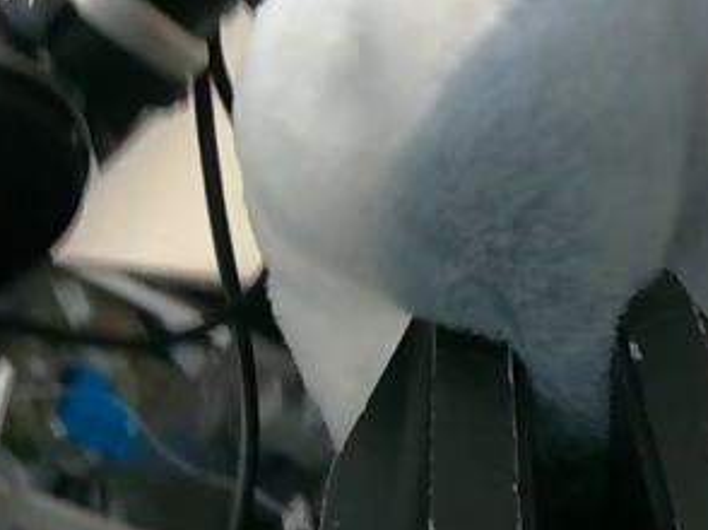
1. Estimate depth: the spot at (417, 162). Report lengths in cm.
approx. 7.6 centimetres
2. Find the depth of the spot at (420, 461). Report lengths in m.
approx. 0.067 metres
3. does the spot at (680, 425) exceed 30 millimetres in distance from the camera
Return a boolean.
true
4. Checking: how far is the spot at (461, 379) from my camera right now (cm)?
approx. 7.0 centimetres
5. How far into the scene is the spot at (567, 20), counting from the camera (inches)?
approx. 2.8 inches
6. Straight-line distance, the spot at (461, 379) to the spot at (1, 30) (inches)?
approx. 7.6 inches
